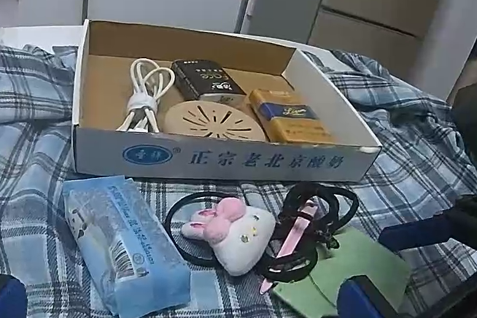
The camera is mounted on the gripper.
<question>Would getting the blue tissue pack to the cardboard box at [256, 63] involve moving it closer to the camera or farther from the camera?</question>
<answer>Farther.</answer>
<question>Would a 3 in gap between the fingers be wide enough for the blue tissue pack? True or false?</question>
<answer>True.</answer>
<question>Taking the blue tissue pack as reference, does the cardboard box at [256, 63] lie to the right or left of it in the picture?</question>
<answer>Right.</answer>
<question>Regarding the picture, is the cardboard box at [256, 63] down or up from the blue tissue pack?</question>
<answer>Up.</answer>
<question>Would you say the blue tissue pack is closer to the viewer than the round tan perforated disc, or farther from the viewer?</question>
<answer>Closer.</answer>
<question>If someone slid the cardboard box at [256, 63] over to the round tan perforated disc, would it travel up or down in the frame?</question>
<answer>Down.</answer>
